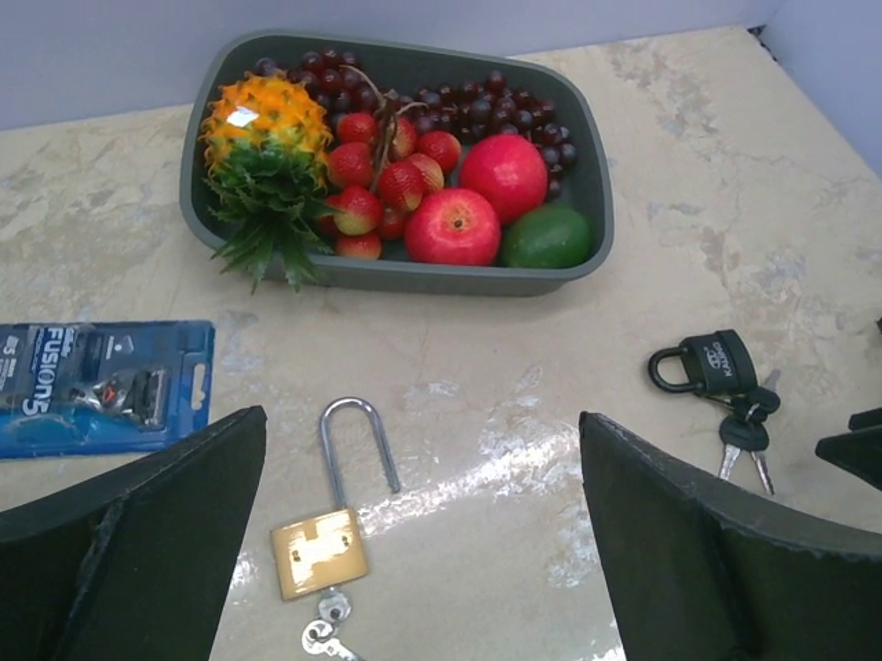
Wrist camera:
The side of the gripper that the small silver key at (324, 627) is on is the left.
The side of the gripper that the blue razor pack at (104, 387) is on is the left.
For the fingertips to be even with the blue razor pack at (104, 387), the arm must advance fourteen centimetres.
